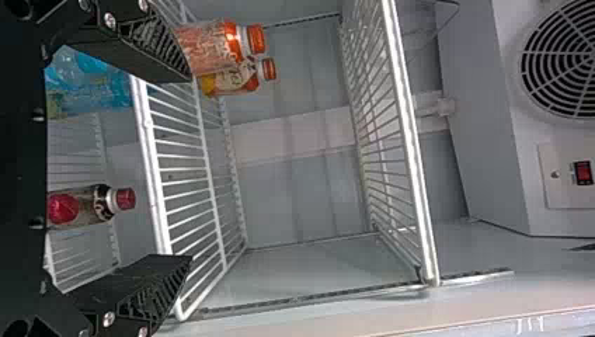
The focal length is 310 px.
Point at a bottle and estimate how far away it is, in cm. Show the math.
Location: (86, 207)
Edges: (88, 187), (94, 223)
Size in pixels = √((94 − 88)² + (223 − 187)²) = 36 px
Physical size ≈ 6.0 cm
Distance = focal length × physical size / size in pixels = 310 × 6.0 / 36 = 51.7 cm
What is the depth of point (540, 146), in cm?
43.3
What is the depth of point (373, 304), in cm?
33.1
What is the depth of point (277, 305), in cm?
35.6
